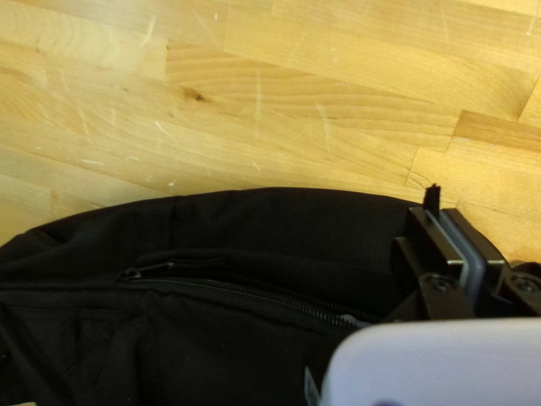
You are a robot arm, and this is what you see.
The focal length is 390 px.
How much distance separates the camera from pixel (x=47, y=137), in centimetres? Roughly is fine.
32
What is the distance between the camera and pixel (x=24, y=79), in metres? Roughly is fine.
0.30
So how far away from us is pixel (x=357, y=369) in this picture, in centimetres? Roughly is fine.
7
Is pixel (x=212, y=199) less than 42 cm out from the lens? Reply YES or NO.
YES
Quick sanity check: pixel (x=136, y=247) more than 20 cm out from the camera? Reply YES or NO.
YES
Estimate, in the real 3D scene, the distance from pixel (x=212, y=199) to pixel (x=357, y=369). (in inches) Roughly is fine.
9
